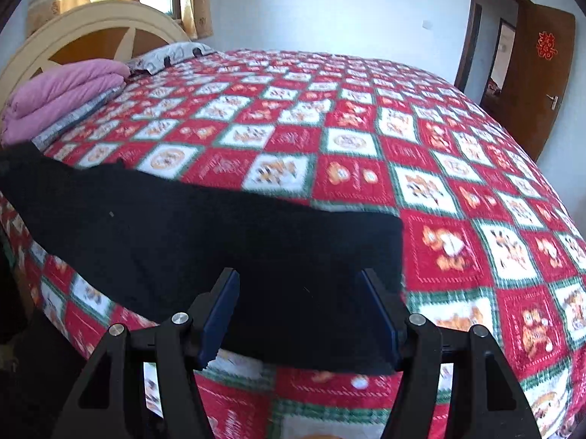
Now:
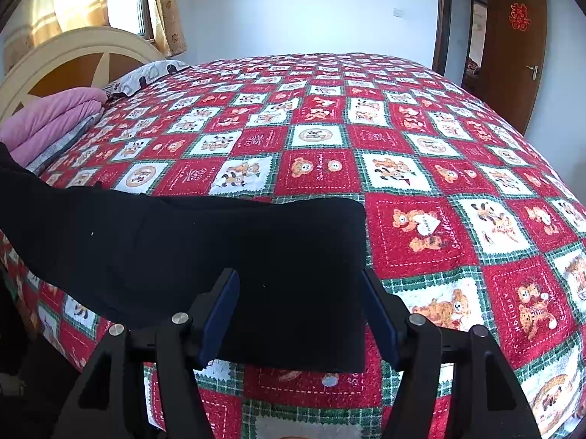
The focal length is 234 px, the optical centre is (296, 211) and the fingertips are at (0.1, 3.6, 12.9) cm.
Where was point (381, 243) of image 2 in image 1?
[413, 258]
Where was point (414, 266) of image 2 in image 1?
[440, 283]
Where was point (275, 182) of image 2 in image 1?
[313, 185]
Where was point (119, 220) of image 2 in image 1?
[144, 203]
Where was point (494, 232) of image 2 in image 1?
[508, 258]
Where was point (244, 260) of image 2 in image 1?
[275, 262]
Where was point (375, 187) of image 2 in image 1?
[408, 203]
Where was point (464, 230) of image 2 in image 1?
[483, 254]
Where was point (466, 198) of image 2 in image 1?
[487, 224]
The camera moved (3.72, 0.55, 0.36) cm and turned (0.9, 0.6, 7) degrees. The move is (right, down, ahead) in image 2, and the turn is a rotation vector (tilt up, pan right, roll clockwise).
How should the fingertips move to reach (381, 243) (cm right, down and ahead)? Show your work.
Same point in image 1: (413, 258)
Lens distortion: too large to triangulate
Estimated depth ≈ 19.2 cm
Right of the camera ≈ 7.4 cm
Down from the camera ≈ 2.8 cm
From the fingertips = (right, down, depth) - fingertips = (7.4, 2.8, 19.2) - (0.1, 3.6, 12.9) = (7.3, -0.8, 6.3) cm
Between the fingers? no
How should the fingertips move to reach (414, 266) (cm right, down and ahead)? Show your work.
Same point in image 1: (440, 283)
Lens distortion: too large to triangulate
Estimated depth ≈ 16.8 cm
Right of the camera ≈ 9.5 cm
Down from the camera ≈ 4.5 cm
From the fingertips = (right, down, depth) - fingertips = (9.5, 4.5, 16.8) - (0.1, 3.6, 12.9) = (9.4, 0.9, 3.9) cm
Between the fingers? no
